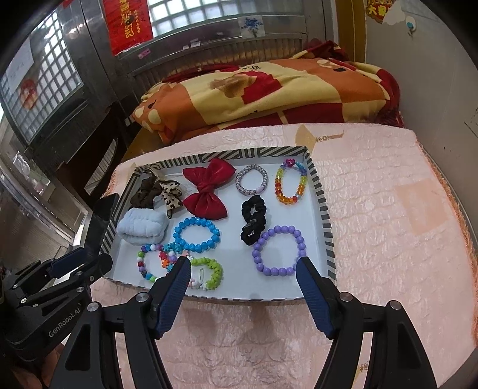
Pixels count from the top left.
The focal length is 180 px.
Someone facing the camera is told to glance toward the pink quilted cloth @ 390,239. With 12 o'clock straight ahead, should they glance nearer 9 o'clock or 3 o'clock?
9 o'clock
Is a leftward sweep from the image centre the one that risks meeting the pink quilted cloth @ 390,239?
No
